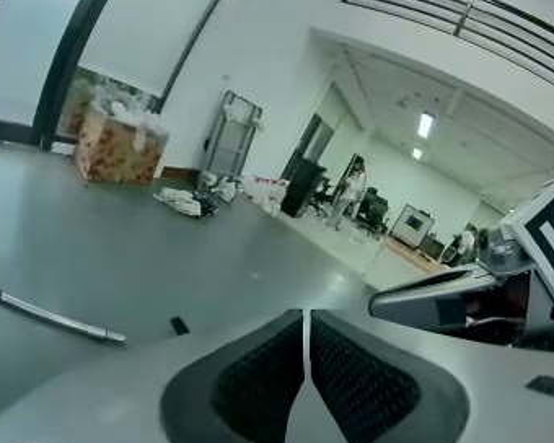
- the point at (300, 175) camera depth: 432.9 centimeters
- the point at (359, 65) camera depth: 355.4 centimeters
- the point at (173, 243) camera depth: 161.8 centimeters
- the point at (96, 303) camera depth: 93.2 centimeters
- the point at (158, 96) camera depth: 216.1 centimeters
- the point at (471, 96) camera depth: 229.7 centimeters
